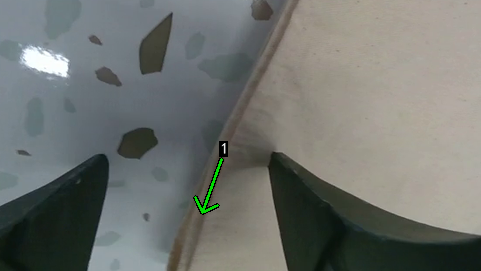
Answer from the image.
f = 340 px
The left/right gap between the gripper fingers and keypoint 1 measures 0.005 m right.
